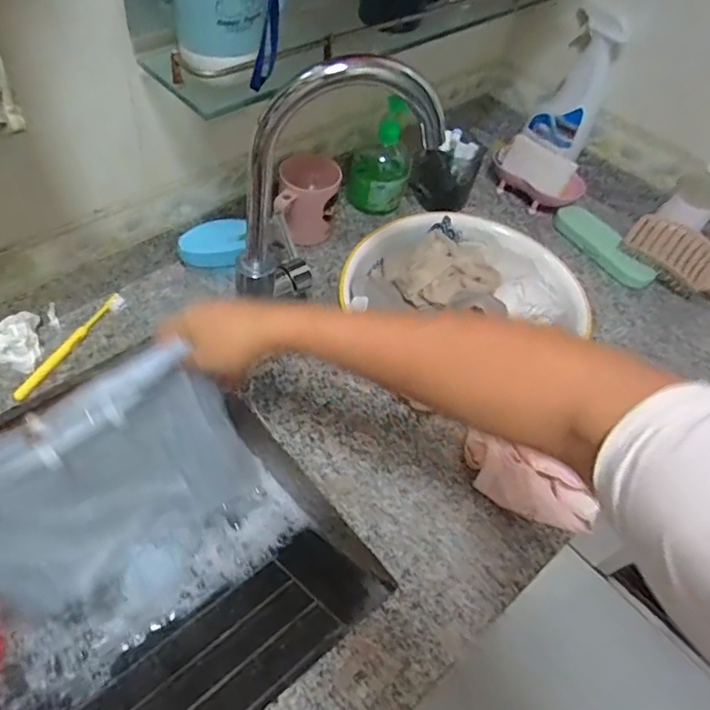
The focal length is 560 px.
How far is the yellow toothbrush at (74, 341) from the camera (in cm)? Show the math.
Edge pixels: (119, 295), (13, 401)
True size across the view ≈ 17.6 cm
Size in pixels = √((119 − 13)² + (401 − 295)²) = 150 px
Depth = focal length × true size ÷ size in pixels = 560 × 17.6 ÷ 150 = 65.7 cm
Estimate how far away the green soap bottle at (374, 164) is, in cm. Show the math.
Edge pixels: (402, 97), (365, 213)
True size across the view ≈ 17.4 cm
Size in pixels = √((402 − 365)² + (213 − 97)²) = 122 px
Depth = focal length × true size ÷ size in pixels = 560 × 17.4 ÷ 122 = 79.9 cm
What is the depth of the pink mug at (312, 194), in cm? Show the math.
Edge pixels: (308, 152), (308, 247)
True size across the view ≈ 13.4 cm
Size in pixels = 247 − 152 = 95 px
Depth = focal length × true size ÷ size in pixels = 560 × 13.4 ÷ 95 = 79.0 cm
